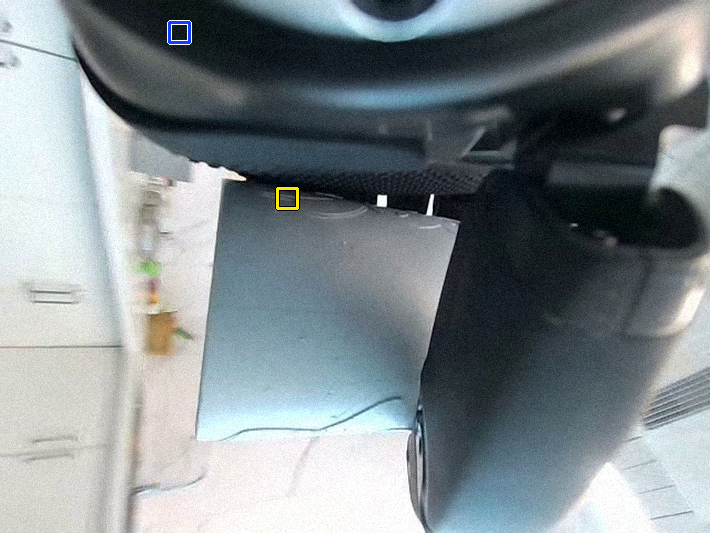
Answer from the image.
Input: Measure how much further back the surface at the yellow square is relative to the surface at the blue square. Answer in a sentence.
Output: Relative to the camera, the surface at the yellow square is deeper than the surface at the blue square by 4.0 cm.
